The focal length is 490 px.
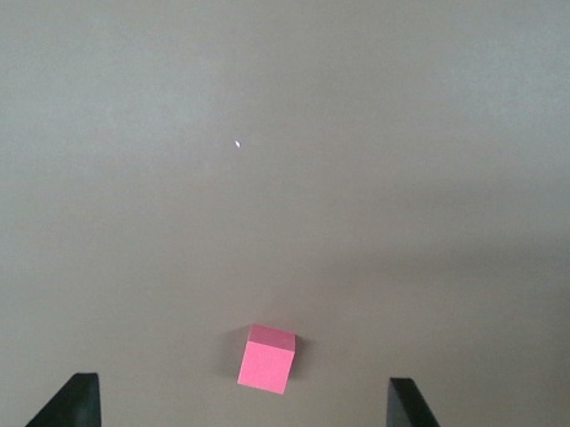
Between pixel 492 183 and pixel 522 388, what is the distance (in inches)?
11.38

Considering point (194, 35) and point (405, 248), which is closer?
point (194, 35)

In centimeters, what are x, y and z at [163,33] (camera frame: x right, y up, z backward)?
(-15.1, 22.3, -60.3)

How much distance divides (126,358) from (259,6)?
1.621 ft

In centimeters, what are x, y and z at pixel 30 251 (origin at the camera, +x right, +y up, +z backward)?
(-34.0, -5.1, -64.3)

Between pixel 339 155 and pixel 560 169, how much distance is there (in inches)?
11.12

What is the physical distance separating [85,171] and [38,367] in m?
0.284

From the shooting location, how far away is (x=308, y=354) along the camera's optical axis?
66.4 centimetres

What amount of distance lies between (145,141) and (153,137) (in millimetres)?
11

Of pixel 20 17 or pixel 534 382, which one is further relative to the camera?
pixel 534 382

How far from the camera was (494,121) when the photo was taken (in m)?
0.618

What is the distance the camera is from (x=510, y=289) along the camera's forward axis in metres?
0.650

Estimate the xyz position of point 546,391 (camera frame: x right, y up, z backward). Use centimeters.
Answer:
(36.0, -24.5, -67.2)

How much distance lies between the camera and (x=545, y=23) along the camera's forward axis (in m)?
0.601

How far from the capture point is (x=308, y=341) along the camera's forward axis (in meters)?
0.661

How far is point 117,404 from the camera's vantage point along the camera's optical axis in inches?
26.58

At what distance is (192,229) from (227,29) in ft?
0.841

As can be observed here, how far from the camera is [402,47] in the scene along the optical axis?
0.605 meters

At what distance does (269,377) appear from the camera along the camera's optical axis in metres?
0.612

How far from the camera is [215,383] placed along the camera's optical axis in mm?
670

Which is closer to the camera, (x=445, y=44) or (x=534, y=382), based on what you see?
(x=445, y=44)
